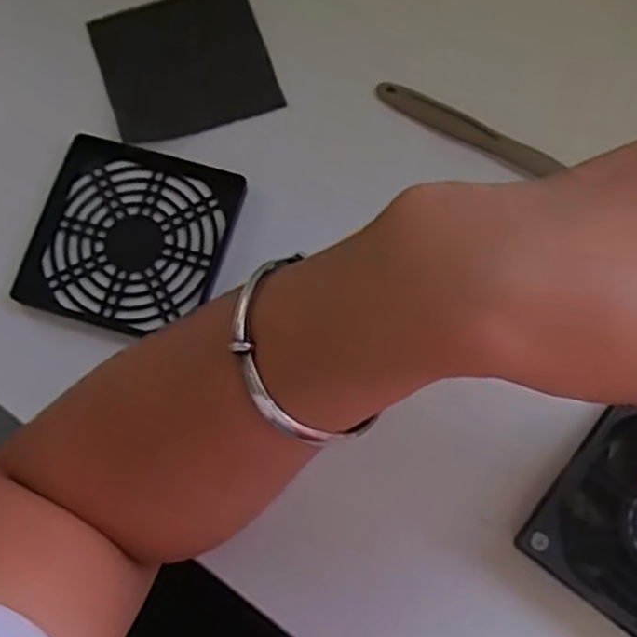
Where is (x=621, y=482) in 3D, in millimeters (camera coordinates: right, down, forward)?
(135, 73, 322)

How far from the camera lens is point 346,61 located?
1.435 feet

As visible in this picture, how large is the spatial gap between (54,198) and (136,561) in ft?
0.691

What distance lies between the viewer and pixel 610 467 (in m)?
0.324

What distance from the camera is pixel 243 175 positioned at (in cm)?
39.9

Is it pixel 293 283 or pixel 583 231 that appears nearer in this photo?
pixel 583 231

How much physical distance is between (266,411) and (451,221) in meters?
0.083

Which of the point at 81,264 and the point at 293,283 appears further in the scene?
the point at 81,264

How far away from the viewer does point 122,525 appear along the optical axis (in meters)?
0.264

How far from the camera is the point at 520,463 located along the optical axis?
13.61 inches

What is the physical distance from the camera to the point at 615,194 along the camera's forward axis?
19.1 cm

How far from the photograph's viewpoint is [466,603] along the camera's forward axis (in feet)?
1.089

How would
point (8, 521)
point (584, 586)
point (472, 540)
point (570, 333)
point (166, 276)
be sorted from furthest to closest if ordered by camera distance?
point (166, 276), point (472, 540), point (584, 586), point (8, 521), point (570, 333)

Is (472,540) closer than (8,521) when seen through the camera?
No

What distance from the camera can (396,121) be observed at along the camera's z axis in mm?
407

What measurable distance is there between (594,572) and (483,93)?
28.6 cm

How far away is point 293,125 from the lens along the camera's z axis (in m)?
0.410

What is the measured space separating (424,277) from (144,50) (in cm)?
30.3

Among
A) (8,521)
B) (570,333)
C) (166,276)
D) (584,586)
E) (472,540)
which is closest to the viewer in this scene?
(570,333)

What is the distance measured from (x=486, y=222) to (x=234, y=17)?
29.9 cm

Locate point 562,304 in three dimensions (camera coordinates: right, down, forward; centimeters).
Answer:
(5.9, -0.3, 17.8)

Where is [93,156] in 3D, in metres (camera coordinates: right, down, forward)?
(-0.126, -0.090, 0.424)

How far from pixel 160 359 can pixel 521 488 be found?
186 mm
